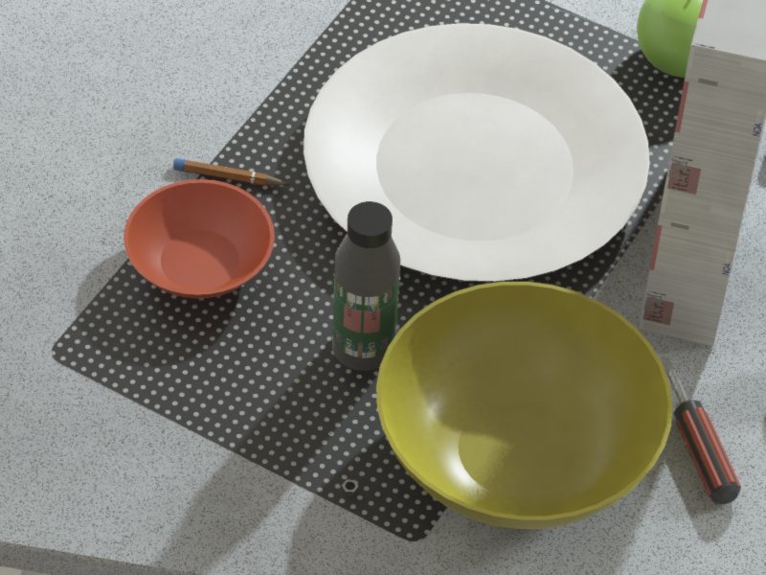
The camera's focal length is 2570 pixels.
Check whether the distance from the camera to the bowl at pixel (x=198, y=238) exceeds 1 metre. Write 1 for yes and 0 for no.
1
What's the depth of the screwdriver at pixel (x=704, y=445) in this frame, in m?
Maybe 1.74 metres.
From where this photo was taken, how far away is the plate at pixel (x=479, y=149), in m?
Roughly 1.92 metres from the viewpoint.
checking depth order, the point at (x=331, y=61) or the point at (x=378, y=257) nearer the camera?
The point at (x=378, y=257) is nearer the lens.
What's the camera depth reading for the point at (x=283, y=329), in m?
Roughly 1.81 metres.
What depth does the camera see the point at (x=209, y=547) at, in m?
About 1.70 metres.
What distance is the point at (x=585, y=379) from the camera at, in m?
1.77 metres.
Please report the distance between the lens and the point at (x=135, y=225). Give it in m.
Close to 1.83 metres.
